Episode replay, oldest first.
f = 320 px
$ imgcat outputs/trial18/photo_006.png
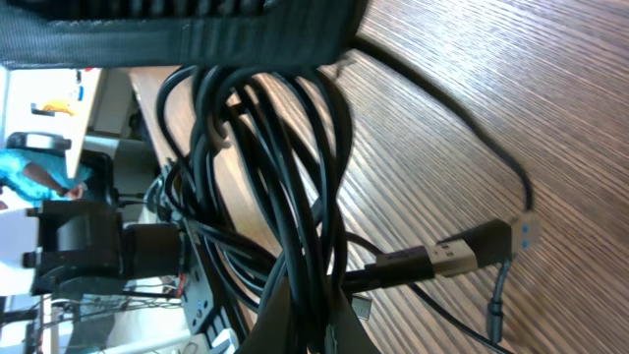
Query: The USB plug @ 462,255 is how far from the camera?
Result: 4.6 inches
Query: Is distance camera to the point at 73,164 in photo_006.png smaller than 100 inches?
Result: yes
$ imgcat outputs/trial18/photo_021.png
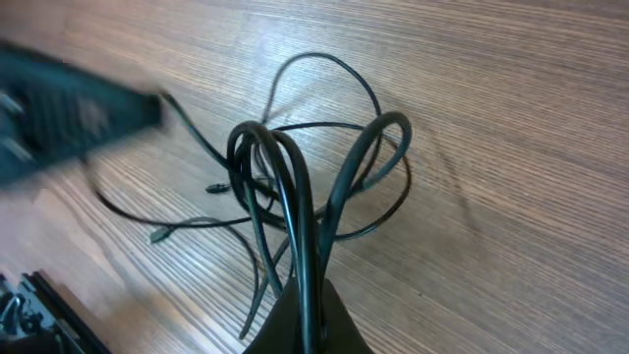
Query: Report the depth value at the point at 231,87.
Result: 14.0 inches
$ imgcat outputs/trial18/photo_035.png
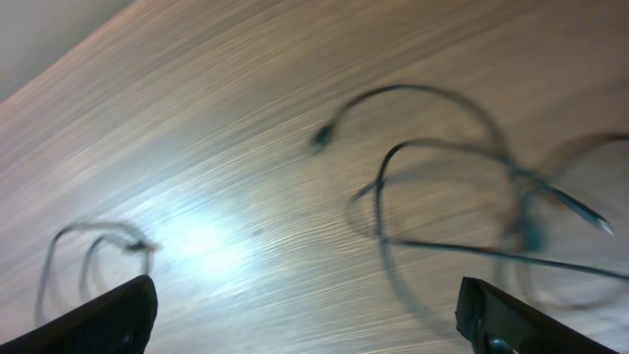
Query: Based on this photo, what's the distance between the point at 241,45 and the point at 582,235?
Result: 14.3 inches
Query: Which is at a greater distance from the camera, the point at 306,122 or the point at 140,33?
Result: the point at 140,33
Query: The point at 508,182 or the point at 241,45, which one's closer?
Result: the point at 508,182
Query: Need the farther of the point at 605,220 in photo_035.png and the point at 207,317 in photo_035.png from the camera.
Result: the point at 207,317 in photo_035.png
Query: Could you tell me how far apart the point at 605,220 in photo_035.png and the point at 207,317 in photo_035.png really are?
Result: 15.0 inches
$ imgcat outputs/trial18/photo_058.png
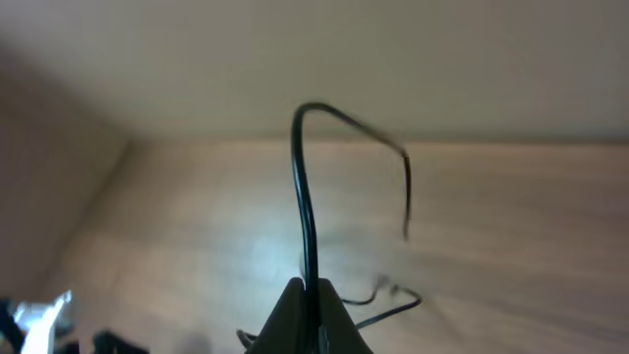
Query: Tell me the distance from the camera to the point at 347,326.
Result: 2.5 inches
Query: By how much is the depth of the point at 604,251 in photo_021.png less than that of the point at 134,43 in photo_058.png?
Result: 12.8 inches
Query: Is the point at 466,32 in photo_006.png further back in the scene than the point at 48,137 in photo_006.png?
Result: no
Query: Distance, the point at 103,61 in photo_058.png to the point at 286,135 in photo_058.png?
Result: 14.9 inches
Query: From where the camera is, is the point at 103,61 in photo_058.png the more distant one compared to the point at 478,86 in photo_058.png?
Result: yes
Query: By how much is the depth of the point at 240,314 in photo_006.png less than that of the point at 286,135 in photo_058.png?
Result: 12.5 inches
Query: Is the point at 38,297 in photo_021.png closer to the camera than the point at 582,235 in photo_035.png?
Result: no
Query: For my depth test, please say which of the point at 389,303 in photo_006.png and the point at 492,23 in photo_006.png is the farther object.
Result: the point at 389,303 in photo_006.png
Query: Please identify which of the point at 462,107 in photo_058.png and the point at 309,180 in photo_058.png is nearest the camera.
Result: the point at 462,107 in photo_058.png
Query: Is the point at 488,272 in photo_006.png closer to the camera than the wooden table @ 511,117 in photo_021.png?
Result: yes
